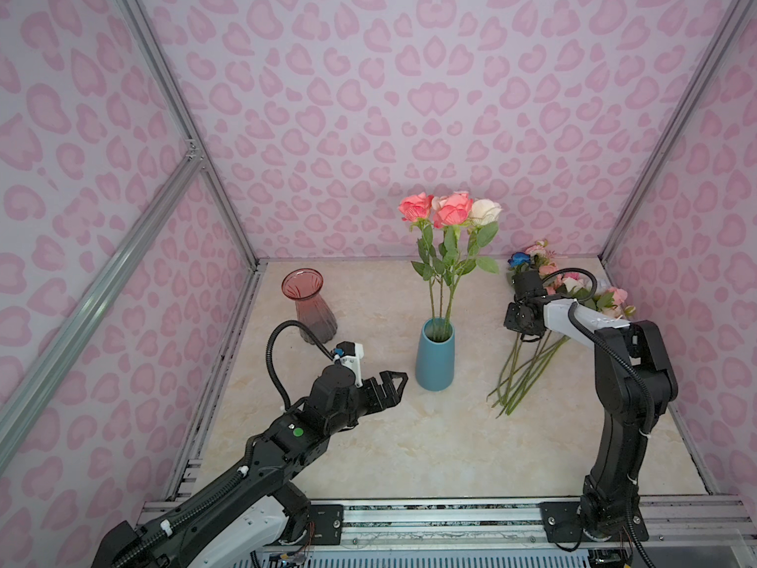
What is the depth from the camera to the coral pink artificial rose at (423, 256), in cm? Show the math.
Actual size ≈ 27.0 cm
Edge pixels: (413, 192), (433, 319)
Apparent size = √((433 − 413)² + (319 − 192)²) = 129 px
Focal length ≈ 370 px
Distance = focal length × actual size ÷ apparent size = 370 × 27.0 ÷ 129 = 77.4 cm
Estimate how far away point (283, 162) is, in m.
1.00
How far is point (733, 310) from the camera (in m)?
0.80
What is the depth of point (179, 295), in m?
0.91
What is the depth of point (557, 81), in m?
0.86
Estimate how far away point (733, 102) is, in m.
0.78
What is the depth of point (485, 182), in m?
1.06
